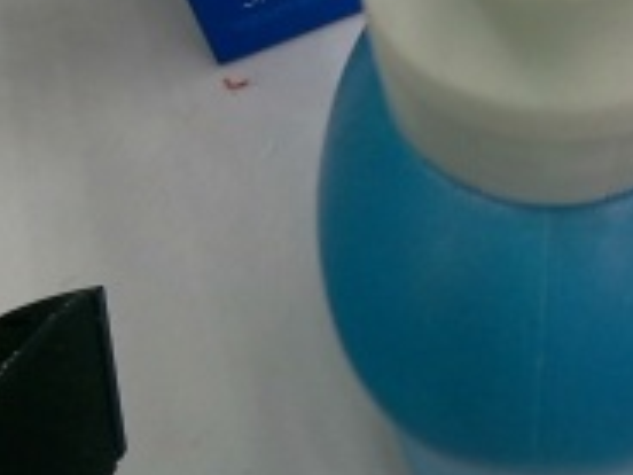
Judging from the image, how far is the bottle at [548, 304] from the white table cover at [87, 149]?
27.1 centimeters
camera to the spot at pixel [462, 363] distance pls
7.0 centimeters
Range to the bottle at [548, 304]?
6.6 centimeters
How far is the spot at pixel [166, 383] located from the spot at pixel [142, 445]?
2.1 centimeters
